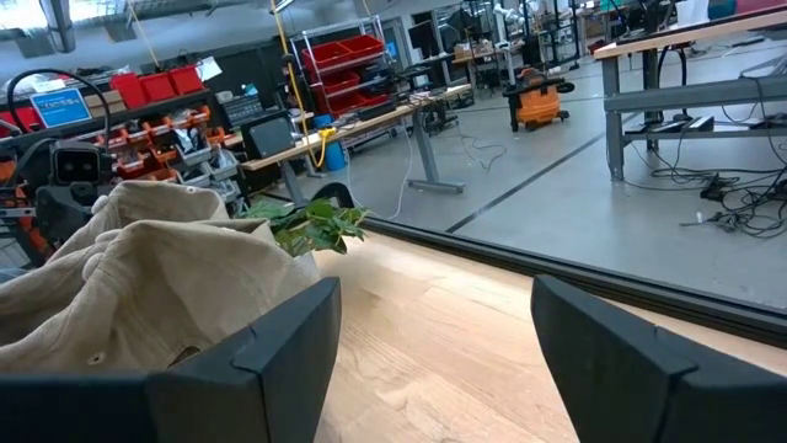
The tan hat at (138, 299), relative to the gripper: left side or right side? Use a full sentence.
With the gripper as reference, the tan hat at (138, 299) sits to the left.

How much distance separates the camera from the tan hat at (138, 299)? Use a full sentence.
The camera is separated from the tan hat at (138, 299) by 23.6 cm.

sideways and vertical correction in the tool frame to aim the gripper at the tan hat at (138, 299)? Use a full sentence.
In the gripper's own frame, pointing the fingers straight at the tan hat at (138, 299) calls for a shift of 16.6 cm to the left and 7.0 cm down.

